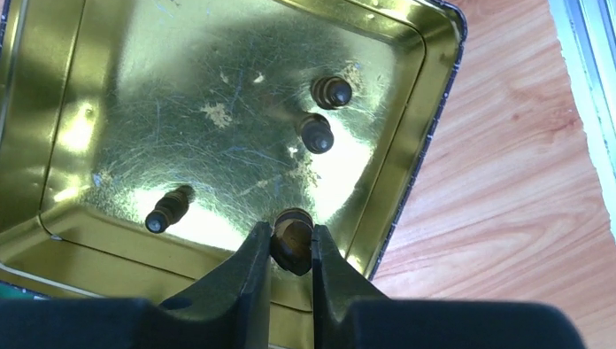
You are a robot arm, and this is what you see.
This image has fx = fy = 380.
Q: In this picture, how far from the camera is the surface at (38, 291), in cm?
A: 16.4 centimeters.
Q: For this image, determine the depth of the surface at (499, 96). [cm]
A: 20.9 centimeters.
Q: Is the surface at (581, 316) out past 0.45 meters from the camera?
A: No.
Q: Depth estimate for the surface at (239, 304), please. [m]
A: 0.073 meters.
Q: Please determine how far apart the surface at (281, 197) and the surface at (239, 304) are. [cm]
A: 14.1 centimeters.
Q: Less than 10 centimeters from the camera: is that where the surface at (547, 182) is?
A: No.
